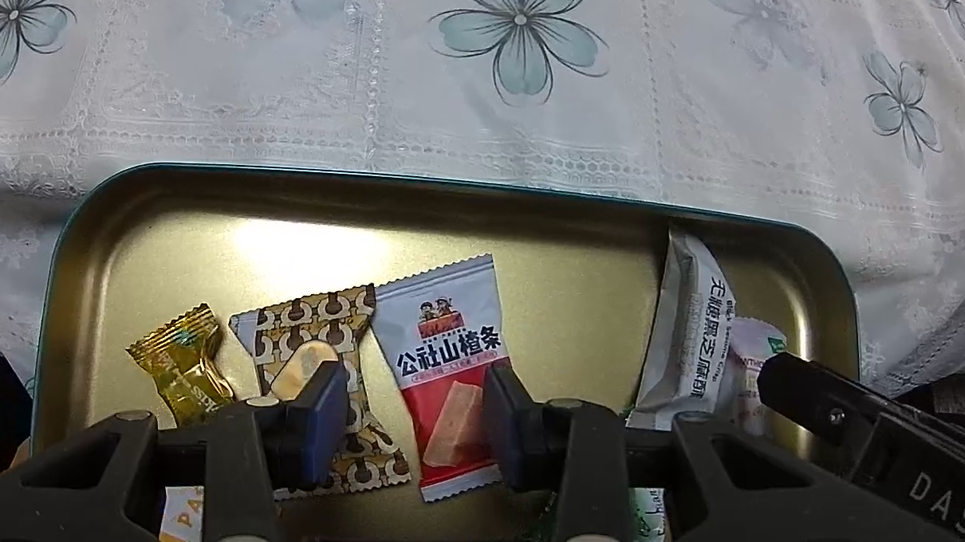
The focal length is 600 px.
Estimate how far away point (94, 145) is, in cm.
22.3
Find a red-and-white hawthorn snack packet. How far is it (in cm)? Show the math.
Location: (439, 324)
Edge pixels: (426, 273), (488, 483)
Size in the image = sqrt((488 - 426)^2 + (483 - 273)^2) = 219 px
True size: about 7.9 cm
Distance = focal length * true size / size in the image = 600 * 7.9 / 219 = 21.6 cm
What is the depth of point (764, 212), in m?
0.244
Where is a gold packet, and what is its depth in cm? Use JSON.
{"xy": [177, 352], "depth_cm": 19.0}
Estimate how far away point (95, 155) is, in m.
0.222
